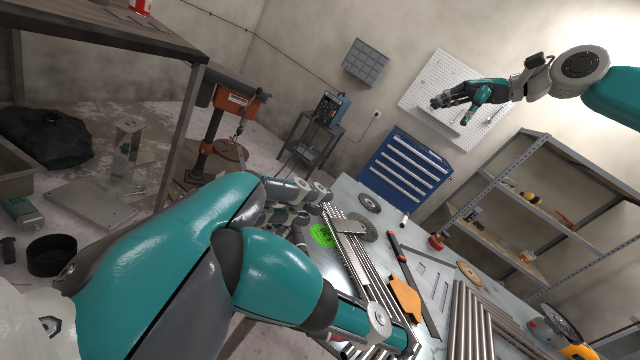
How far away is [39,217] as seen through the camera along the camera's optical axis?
97.8cm

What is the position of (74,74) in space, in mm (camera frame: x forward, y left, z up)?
(1592, 1695, 728)

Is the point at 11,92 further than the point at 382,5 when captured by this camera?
No

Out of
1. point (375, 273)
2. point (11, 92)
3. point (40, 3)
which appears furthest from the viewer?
point (11, 92)

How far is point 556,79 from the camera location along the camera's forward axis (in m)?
0.33

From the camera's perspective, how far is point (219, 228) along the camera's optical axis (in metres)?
0.06

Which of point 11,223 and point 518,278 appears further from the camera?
point 518,278

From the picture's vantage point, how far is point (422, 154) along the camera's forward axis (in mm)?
2160

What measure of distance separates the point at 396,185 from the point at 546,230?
5.574ft

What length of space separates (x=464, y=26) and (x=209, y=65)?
2.28 m

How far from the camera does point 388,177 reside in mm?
2329

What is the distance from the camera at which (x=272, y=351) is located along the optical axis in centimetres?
110.4

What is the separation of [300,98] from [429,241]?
245.0 centimetres

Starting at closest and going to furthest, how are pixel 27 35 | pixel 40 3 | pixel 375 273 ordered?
pixel 375 273 → pixel 40 3 → pixel 27 35

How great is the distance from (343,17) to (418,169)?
1768mm

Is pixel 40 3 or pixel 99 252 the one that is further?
pixel 40 3

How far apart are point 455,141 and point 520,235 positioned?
50.19 inches

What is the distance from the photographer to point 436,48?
88.73 inches

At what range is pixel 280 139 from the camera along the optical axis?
10.175ft

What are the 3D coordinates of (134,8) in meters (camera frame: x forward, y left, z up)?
(0.865, 0.696, 0.644)

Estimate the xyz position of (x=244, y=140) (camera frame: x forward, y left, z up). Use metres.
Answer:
(2.564, 0.840, 0.439)

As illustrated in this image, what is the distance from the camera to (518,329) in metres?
0.62

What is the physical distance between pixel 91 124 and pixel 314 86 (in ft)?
6.68
